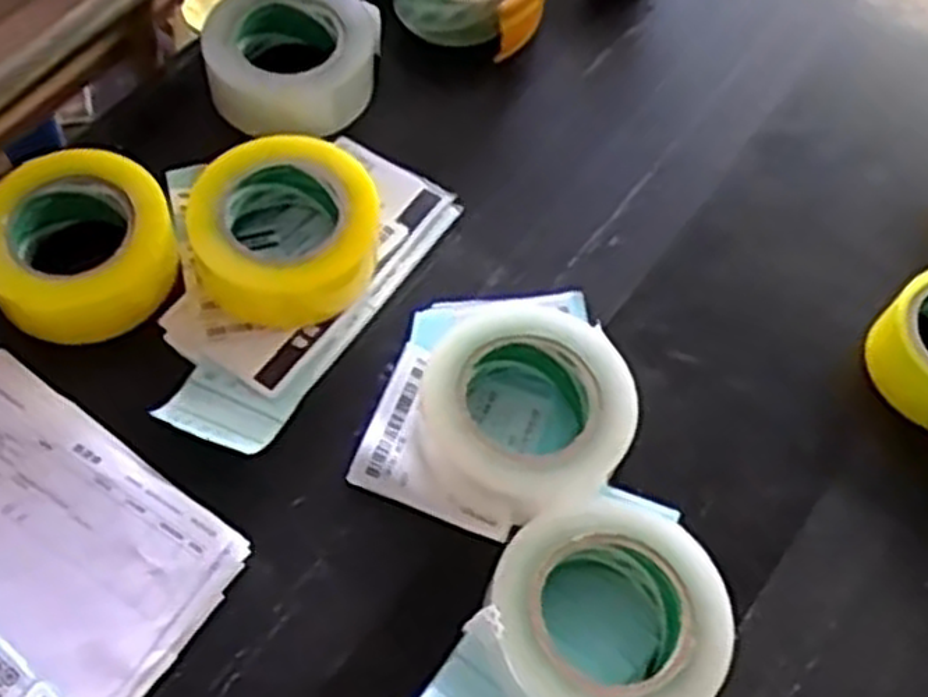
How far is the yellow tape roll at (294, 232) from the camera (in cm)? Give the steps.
Edges: (184, 224), (380, 224)
Actual size ≈ 13.0 cm
Size in the image = 380 - 184 = 196 px
Focal length ≈ 1010 px
Distance from the camera = focal length * actual size / size in the image = 1010 * 13.0 / 196 = 67.0 cm
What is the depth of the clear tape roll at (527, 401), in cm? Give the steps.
Edges: (521, 301), (521, 526)
Actual size ≈ 13.4 cm
Size in the image = 526 - 301 = 225 px
Distance from the camera = focal length * actual size / size in the image = 1010 * 13.4 / 225 = 60.2 cm
